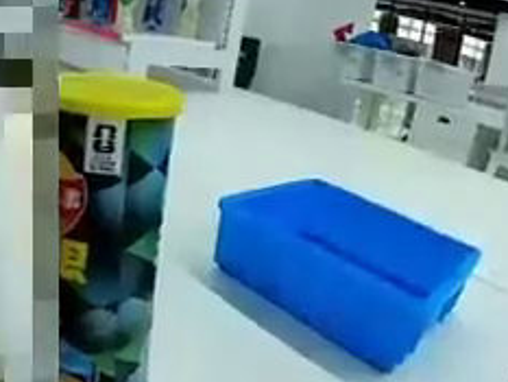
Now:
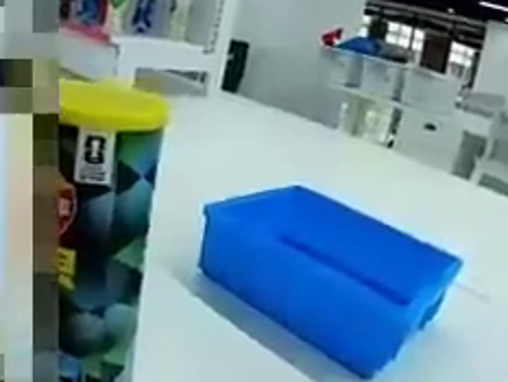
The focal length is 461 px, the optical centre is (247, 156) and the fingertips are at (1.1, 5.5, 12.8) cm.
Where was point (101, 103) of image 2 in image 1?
[111, 93]
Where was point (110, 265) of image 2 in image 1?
[123, 258]
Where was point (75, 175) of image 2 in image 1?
[84, 165]
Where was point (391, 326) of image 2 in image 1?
[410, 319]
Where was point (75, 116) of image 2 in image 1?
[83, 105]
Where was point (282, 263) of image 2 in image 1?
[300, 257]
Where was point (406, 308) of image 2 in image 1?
[425, 301]
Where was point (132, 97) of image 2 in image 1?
[143, 87]
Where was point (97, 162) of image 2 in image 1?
[107, 152]
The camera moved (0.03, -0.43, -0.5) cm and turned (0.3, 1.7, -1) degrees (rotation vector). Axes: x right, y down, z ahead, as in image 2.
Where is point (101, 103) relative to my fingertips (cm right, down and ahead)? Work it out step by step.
Same point in image 1: (111, 93)
Lens distortion: small
Without the rotation = (111, 93) rotated by (-0.3, -1.7, 1) degrees = (97, 92)
Disparity in y = 92 - 103 = -11 px
Pixels from centre = 92 - 156 = -64 px
Depth = (focal length × move down - pixels from centre × move ahead) / disparity = (461 × (-0.43) - (-64) × (-0.5)) / (-11) = (-198.23 - 32) / (-11) = -230.23 / (-11) = 20.9 cm
Right of the camera ≈ -6.9 cm
Down from the camera ≈ -2.5 cm
From the fingertips = (right, down, depth) - fingertips = (-6.9, -2.5, 20.9) - (1.1, 5.5, 12.8) = (-8.0, -8.0, 8.1) cm
Between the fingers? no
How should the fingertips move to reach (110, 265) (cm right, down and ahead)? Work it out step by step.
Same point in image 1: (123, 258)
Lens distortion: small
Without the rotation = (123, 258) rotated by (-0.3, -1.7, 1) degrees = (106, 259)
Disparity in y = 259 - 265 = -6 px, too small to triangulate
Depth by eye ≈ 21.3 cm
Right of the camera ≈ -6.7 cm
Down from the camera ≈ 5.3 cm
From the fingertips = (right, down, depth) - fingertips = (-6.7, 5.3, 21.3) - (1.1, 5.5, 12.8) = (-7.8, -0.2, 8.5) cm
Between the fingers? no
